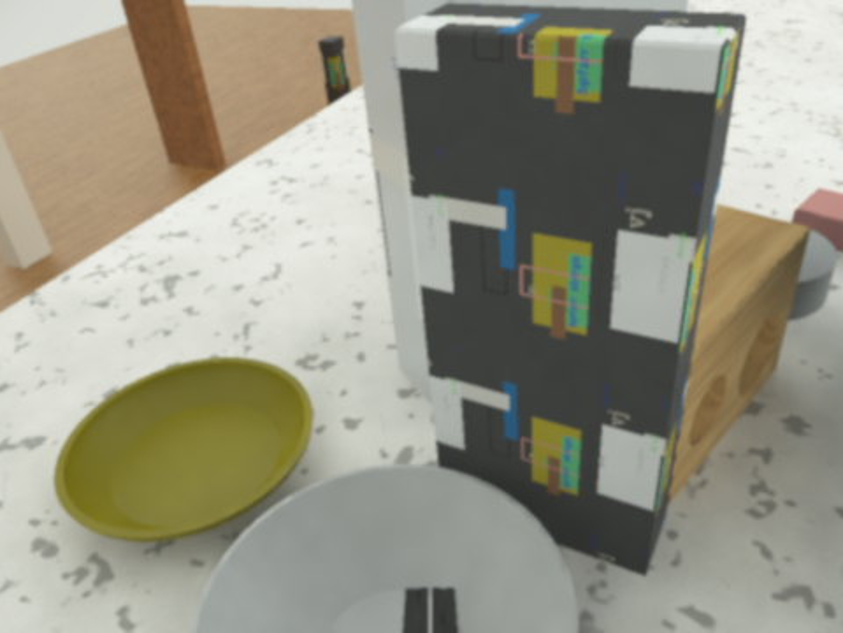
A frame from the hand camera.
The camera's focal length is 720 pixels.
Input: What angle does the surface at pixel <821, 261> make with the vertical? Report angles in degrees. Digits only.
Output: 90
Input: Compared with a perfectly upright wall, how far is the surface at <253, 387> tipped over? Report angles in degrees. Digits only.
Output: 46
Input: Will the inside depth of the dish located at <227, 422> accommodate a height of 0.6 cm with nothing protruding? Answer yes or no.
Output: yes
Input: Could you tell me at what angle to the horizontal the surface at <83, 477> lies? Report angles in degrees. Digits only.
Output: 46
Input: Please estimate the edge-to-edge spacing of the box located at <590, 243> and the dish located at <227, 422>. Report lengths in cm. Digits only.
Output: 4.6
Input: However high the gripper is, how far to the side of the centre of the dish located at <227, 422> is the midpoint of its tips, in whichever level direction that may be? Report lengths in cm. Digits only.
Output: 12.0
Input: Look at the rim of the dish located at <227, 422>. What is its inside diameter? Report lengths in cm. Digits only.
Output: 8.0
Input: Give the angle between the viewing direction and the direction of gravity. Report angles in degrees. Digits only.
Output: 55
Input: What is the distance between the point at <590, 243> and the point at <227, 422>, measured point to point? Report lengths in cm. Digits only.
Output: 16.8
